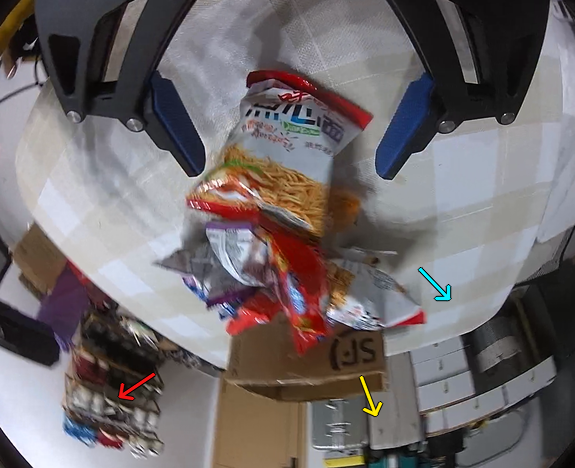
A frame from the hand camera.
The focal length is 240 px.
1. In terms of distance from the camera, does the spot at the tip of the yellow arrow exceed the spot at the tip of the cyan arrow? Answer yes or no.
Yes
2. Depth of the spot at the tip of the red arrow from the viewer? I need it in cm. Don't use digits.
One hundred twenty-eight centimetres
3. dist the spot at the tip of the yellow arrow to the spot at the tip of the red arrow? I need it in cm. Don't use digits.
Two hundred centimetres
